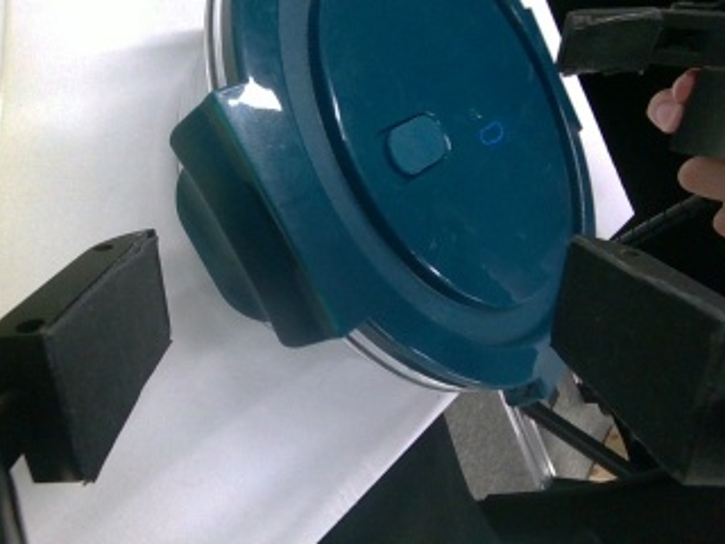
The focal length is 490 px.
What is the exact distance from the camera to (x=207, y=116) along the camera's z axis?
0.085 m

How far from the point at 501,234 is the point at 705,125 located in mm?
62

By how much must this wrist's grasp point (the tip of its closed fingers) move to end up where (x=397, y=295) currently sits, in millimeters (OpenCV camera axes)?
(5, -1, -9)

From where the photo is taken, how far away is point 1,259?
0.370 feet

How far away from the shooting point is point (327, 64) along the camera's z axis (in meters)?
0.102

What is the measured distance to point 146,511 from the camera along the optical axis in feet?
0.406

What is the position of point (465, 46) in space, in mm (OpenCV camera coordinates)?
(29, -65, 143)

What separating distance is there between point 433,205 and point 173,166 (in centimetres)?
8.5

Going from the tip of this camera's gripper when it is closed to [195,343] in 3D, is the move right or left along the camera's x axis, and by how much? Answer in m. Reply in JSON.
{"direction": "left", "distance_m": 0.052}

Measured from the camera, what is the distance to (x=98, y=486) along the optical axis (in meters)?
0.117

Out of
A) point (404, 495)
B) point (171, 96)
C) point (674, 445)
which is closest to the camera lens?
point (674, 445)

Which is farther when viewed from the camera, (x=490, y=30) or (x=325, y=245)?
(x=490, y=30)

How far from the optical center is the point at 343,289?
94mm

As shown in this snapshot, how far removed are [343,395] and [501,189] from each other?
0.090 metres

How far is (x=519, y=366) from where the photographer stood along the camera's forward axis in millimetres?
126

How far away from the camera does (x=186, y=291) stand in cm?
14.6

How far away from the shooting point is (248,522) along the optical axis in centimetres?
14.2

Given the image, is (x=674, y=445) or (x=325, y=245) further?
(x=325, y=245)

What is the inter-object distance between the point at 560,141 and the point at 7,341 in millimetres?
169

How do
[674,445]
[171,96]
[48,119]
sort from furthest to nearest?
[171,96] > [48,119] > [674,445]

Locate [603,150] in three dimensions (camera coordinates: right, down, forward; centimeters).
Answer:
(19.5, -9.8, 41.1)

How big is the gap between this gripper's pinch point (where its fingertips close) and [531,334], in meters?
0.048

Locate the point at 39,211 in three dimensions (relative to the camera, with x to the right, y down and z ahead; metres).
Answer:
(-0.084, -0.016, 0.121)

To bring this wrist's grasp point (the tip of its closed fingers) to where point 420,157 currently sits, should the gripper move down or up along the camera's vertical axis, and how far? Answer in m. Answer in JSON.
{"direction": "up", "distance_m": 0.033}

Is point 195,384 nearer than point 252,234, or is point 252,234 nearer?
point 252,234

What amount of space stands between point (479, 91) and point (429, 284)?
0.212 feet

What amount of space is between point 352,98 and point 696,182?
7.57 inches
